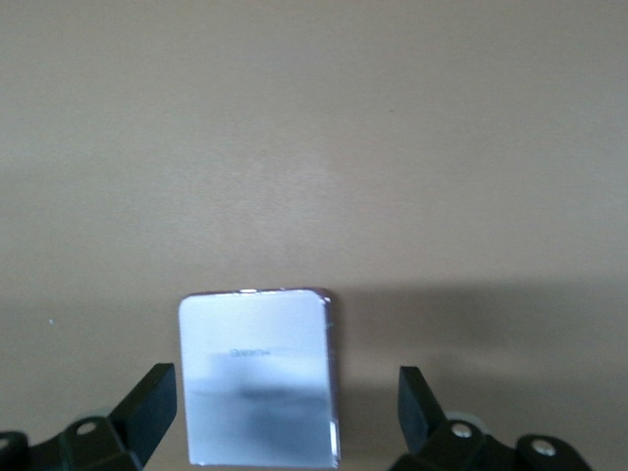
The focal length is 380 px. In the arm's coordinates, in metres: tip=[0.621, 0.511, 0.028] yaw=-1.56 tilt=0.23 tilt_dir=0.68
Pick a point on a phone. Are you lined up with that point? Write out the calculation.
Phone: pixel (258, 353)
Where the gripper would land: (296, 367)
Offset right in the image ≈ -0.018 m
Offset up in the image ≈ 0.005 m
Image right, in the arm's axes = (cos(yaw), sin(yaw)) = (cos(-1.56), sin(-1.56)) = (0.011, -1.000)
Image up, in the arm's axes = (-sin(yaw), cos(yaw)) = (1.000, 0.011)
Move = offset right × image right + offset up × image up = -0.018 × (0.011, -1.000) + 0.005 × (1.000, 0.011) = (0.005, 0.018) m
Target = tip + move = (0.621, 0.511) + (0.005, 0.018) = (0.626, 0.529) m
Distance to move = √(0.005² + 0.018²) = 0.019 m
Lined up (within 0.02 m)? 0.019 < 0.02, so yes
